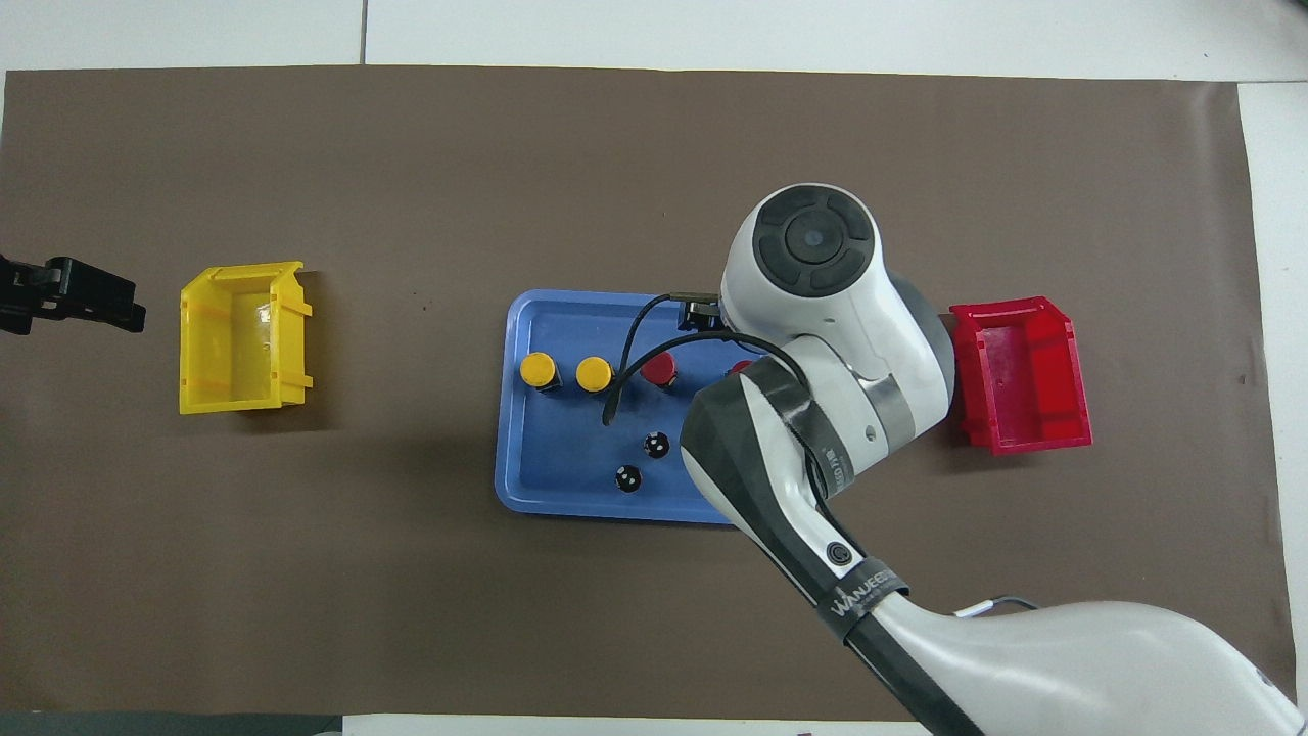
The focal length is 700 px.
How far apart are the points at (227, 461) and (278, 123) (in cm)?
42.7
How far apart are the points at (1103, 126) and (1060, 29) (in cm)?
14.4
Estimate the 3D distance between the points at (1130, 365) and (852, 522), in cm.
39.2
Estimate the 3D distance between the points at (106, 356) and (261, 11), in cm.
48.2
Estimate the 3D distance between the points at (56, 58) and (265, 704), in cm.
86.9
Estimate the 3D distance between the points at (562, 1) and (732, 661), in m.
0.85
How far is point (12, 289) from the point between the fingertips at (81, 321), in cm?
10.7
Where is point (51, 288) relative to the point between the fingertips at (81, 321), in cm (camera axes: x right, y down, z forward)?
6.3, -1.5, -10.1
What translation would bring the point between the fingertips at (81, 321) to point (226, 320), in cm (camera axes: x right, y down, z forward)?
-6.1, -2.0, 28.8
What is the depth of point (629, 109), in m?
0.89
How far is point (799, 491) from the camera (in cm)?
41.4
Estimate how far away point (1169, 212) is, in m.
0.88
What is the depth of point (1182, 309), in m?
0.87
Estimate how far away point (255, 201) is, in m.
0.88
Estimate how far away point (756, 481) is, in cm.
41.1
